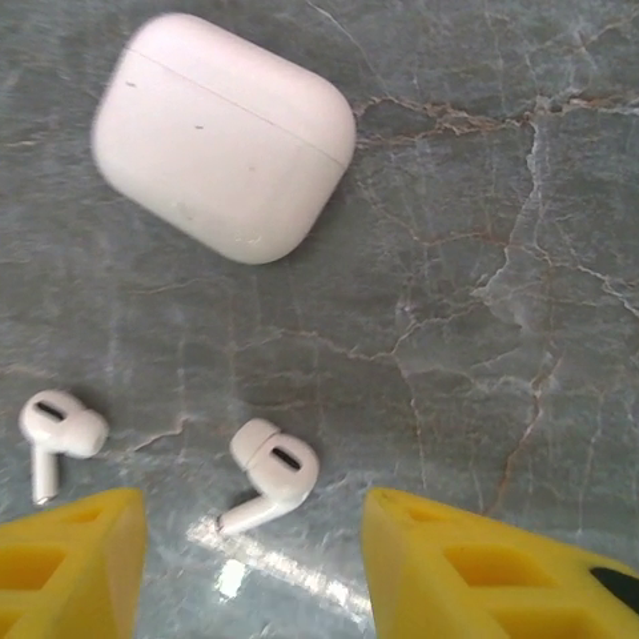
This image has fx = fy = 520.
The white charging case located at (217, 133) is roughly 58mm across.
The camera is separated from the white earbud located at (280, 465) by 119mm.
